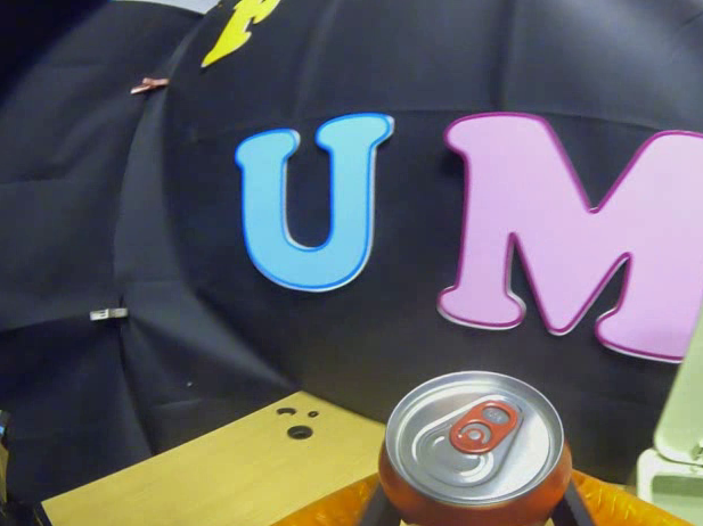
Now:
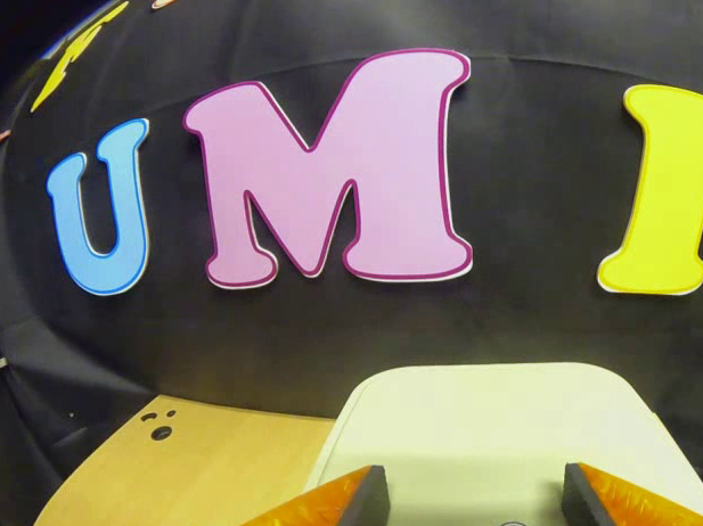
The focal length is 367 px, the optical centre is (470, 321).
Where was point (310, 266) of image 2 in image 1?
[559, 324]
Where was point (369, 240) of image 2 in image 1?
[627, 314]
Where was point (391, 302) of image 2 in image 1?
[619, 369]
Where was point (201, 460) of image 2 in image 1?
[341, 472]
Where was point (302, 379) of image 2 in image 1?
hidden
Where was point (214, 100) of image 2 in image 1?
[485, 124]
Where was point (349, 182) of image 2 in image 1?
[625, 254]
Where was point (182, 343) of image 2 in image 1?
[367, 357]
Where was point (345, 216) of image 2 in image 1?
[612, 286]
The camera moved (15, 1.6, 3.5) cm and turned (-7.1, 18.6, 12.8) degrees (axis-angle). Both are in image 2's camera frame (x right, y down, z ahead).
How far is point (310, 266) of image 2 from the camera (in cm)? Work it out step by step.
Same point in image 1: (559, 324)
Lens distortion: too large to triangulate
Depth ≈ 40.9 cm
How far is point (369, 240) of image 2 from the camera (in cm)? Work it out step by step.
Same point in image 1: (627, 314)
Lens distortion: too large to triangulate
Depth ≈ 39.6 cm
